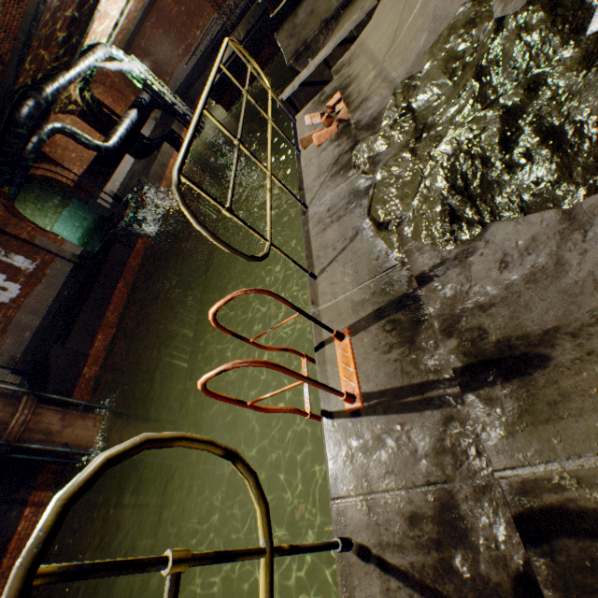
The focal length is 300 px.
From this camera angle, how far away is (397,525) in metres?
1.35

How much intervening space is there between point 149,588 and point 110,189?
57.1ft

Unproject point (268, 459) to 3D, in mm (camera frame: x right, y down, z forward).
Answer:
(-902, 4761, 8883)

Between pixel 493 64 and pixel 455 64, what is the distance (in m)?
0.52

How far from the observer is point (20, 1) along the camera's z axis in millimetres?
6621

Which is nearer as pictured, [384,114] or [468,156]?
[468,156]

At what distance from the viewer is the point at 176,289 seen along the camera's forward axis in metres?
13.9

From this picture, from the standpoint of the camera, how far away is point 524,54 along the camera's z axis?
1554 mm

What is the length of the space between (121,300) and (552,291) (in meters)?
13.1

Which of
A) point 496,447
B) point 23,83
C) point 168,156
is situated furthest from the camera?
point 168,156

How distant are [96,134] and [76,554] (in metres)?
19.9

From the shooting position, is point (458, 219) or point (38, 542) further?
point (458, 219)

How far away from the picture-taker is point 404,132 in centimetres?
238

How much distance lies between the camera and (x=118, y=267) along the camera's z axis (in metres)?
12.1

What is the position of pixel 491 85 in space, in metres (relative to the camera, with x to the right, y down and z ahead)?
(1.11, -1.23, 1.72)

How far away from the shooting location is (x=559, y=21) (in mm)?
1424

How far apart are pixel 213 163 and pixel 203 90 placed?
655 centimetres

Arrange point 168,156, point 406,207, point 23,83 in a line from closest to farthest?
1. point 406,207
2. point 23,83
3. point 168,156

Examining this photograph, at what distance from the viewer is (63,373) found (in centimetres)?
904

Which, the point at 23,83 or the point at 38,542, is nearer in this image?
the point at 38,542

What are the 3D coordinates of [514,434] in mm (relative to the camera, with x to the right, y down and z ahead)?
(818, 513, 1136)

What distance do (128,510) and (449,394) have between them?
10985 mm

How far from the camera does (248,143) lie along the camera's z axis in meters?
24.3
